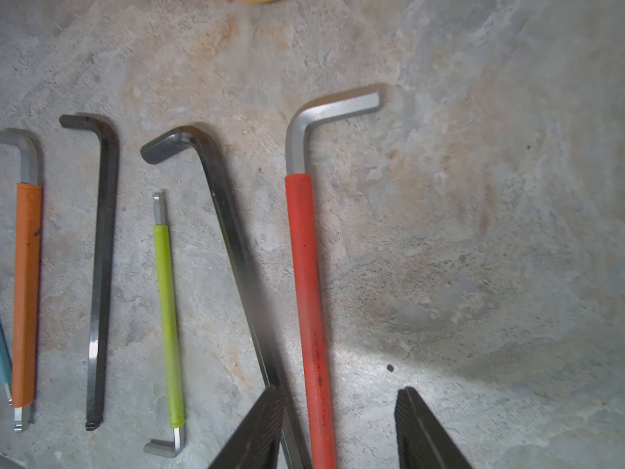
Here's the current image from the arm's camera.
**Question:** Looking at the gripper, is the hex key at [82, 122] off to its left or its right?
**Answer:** The answer is left.

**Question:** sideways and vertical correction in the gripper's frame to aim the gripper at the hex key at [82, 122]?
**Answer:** Move 0.169 m left and 0.078 m up.

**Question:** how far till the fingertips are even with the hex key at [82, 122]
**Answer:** Looks like 0.122 m.

